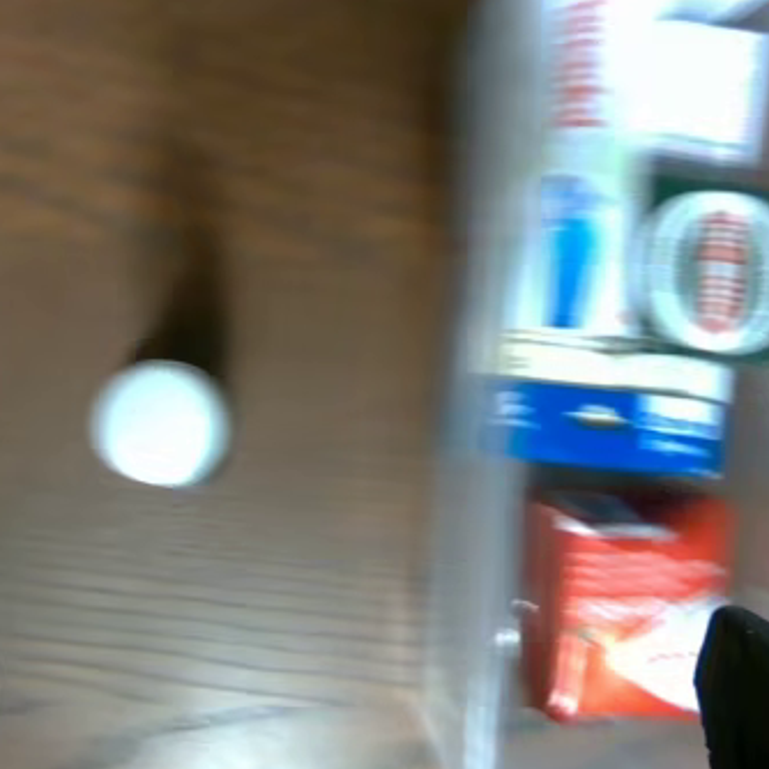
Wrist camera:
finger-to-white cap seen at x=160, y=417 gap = 10 centimetres
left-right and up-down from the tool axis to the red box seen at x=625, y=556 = 11 centimetres to the right and 10 centimetres down
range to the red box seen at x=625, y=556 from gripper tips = 21 centimetres
